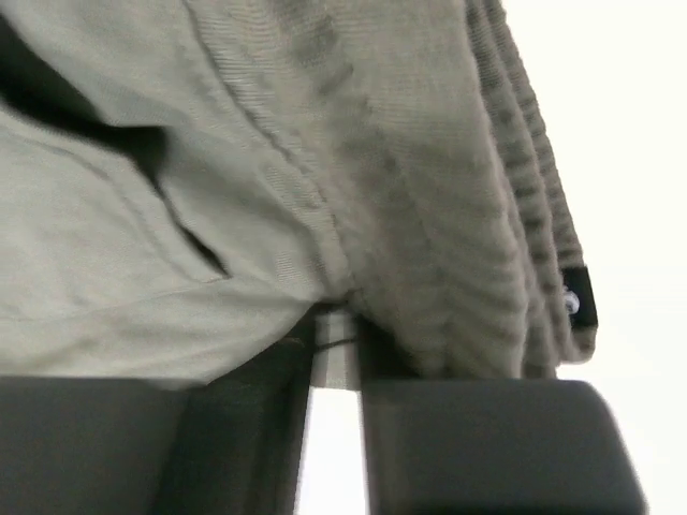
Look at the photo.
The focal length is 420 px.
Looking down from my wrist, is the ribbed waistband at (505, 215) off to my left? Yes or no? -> no
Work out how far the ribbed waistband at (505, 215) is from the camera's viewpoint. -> 3.6 inches
